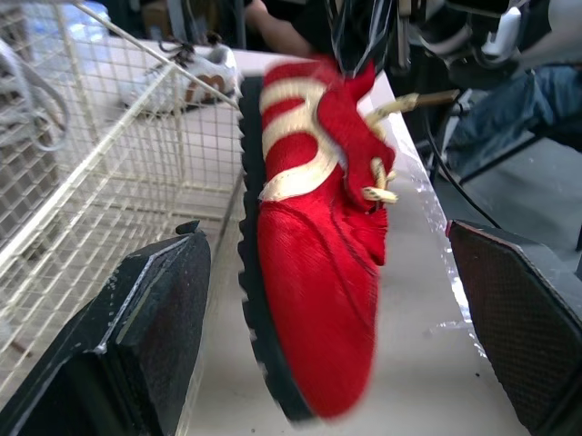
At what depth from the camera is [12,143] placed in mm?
196

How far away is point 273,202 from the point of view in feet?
0.430

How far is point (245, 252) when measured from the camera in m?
0.136

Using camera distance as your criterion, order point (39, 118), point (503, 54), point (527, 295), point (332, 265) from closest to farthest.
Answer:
point (527, 295) < point (332, 265) < point (39, 118) < point (503, 54)

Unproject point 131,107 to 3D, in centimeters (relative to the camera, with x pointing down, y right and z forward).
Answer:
(-6.1, -9.1, 19.8)

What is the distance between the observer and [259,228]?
0.130 metres

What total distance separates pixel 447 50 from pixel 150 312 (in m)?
0.321

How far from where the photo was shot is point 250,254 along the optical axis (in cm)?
13.3

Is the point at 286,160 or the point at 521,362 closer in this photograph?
the point at 521,362

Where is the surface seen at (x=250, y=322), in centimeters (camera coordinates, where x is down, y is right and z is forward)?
(3.7, -1.5, 12.4)

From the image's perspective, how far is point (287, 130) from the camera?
0.489ft

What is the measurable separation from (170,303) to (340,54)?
0.153 metres

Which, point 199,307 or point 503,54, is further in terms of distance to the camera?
point 503,54

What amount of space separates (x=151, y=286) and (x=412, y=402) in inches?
8.84

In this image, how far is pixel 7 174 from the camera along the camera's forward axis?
0.206 m

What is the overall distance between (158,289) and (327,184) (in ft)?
0.284

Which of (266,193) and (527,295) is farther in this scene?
(266,193)

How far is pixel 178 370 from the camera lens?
0.073 meters

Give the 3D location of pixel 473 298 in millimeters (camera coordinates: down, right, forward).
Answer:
(20, 44, 87)

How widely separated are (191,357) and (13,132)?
18.9 centimetres

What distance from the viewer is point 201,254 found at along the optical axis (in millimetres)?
96

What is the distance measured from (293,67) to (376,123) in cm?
4.7

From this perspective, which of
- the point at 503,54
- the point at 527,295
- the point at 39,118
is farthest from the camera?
the point at 503,54
